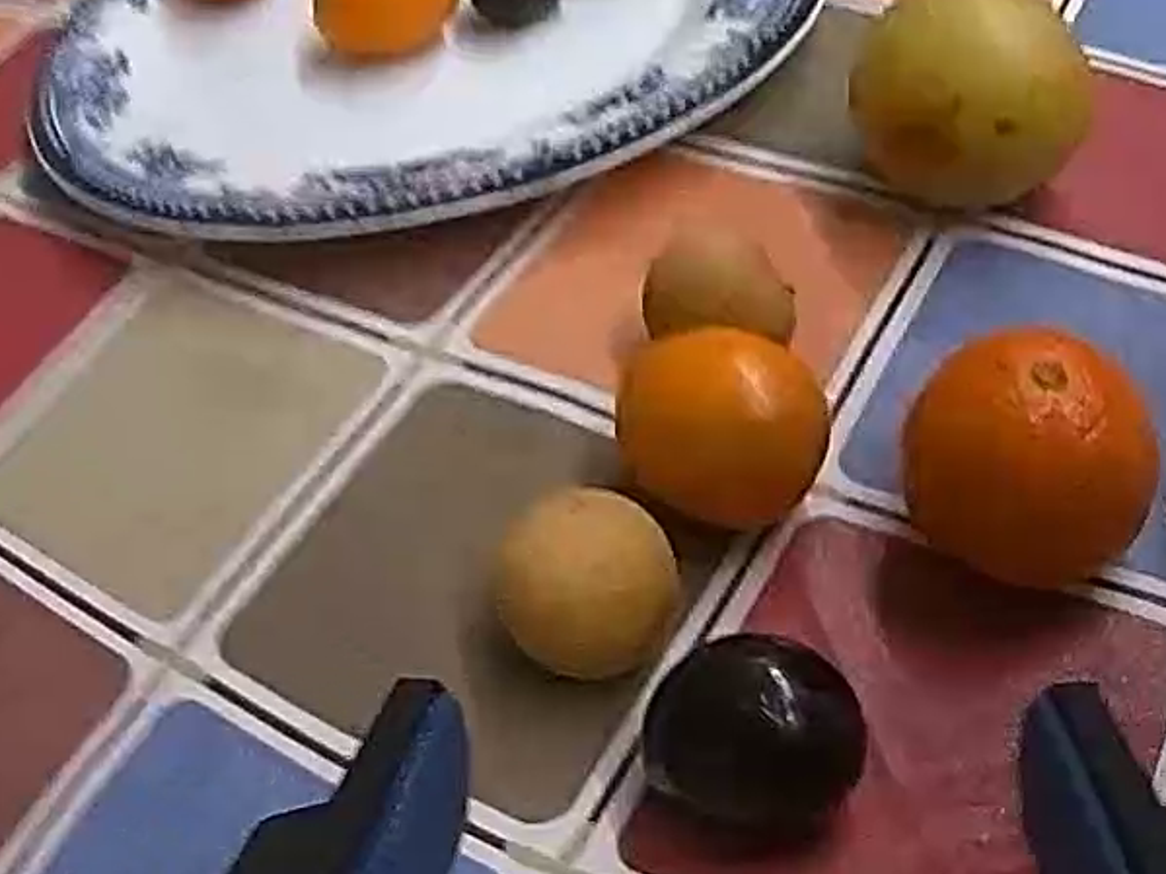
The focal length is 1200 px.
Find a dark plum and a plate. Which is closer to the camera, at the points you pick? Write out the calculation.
Dark plum: pixel (752, 746), depth: about 14.8 cm
Plate: pixel (289, 201), depth: about 23.7 cm
Compare the depths: 14.8 < 23.7
Closer: dark plum
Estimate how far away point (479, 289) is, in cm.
23.6
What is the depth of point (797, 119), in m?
0.270
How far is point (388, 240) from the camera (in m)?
0.247
